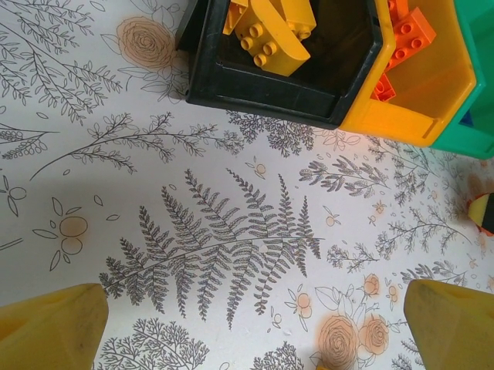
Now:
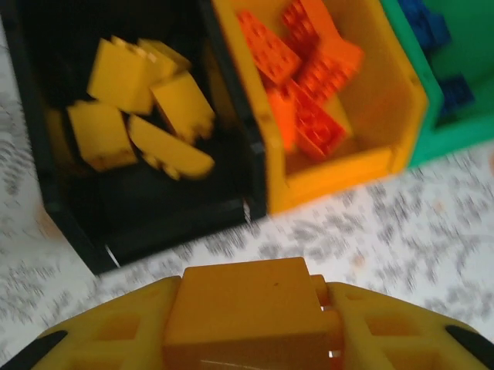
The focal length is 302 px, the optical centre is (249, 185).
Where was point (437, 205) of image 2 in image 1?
[434, 194]
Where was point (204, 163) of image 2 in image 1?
[302, 53]
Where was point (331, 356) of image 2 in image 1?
on the gripper
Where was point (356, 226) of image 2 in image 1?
[381, 181]
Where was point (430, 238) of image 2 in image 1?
[427, 216]
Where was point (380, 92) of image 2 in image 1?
[433, 75]
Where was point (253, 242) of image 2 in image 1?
[306, 154]
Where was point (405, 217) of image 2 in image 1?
[414, 193]
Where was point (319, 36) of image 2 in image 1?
[400, 16]
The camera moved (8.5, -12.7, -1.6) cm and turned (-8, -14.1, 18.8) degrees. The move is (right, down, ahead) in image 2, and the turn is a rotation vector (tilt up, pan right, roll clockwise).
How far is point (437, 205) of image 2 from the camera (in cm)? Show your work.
Same point in image 1: (434, 194)
Lens distortion: small
With the camera's turn undone = (434, 194) rotated by (8, 14.1, -18.8) degrees = (545, 60)
Shift in y = 60 - 205 = -145 px
Pixels from centre = 60 - 185 = -125 px
Depth = (focal length * move down - pixels from centre * move ahead) / shift = (302 * (-12.7) - (-125) * (-1.6)) / (-145) = (-3835.4 - 200) / (-145) = -4035.4 / (-145) = 27.8 cm
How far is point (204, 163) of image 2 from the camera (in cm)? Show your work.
Same point in image 1: (302, 53)
Lens distortion: small
With the camera's turn undone = (302, 53) rotated by (8, 14.1, -18.8) degrees = (329, -36)
Shift in y = -36 - 163 = -199 px
Pixels from centre = -36 - 185 = -221 px
Depth = (focal length * move down - pixels from centre * move ahead) / shift = (302 * (-12.7) - (-221) * (-1.6)) / (-199) = (-3835.4 - 353.6) / (-199) = -4189 / (-199) = 21.1 cm
